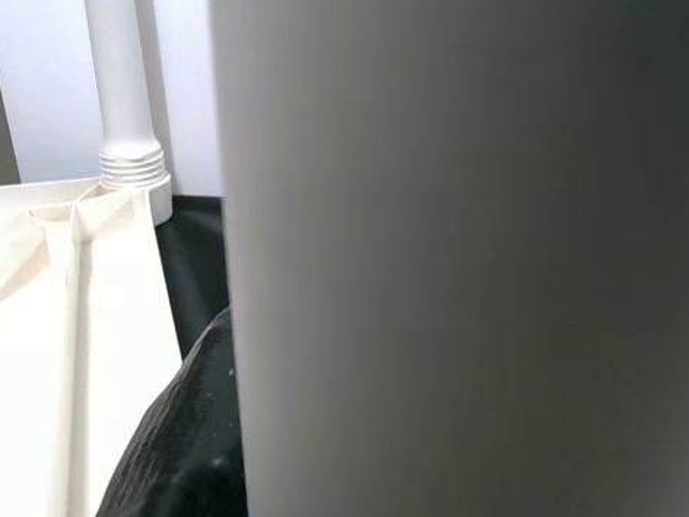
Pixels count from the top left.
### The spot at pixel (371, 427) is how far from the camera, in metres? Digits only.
0.062

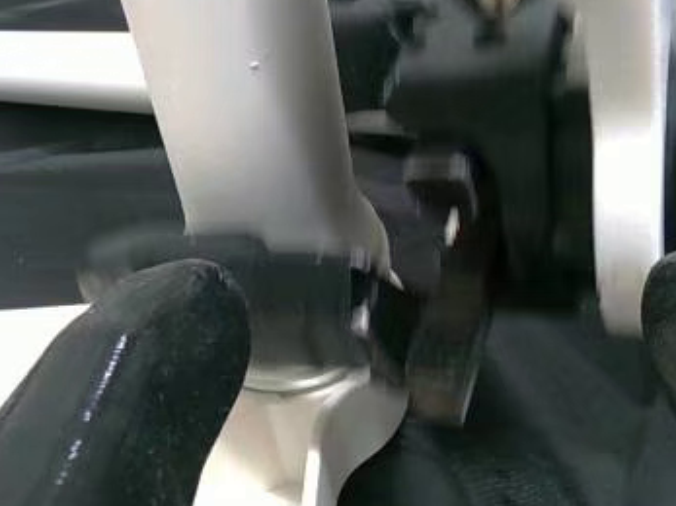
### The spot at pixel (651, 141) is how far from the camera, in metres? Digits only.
0.111

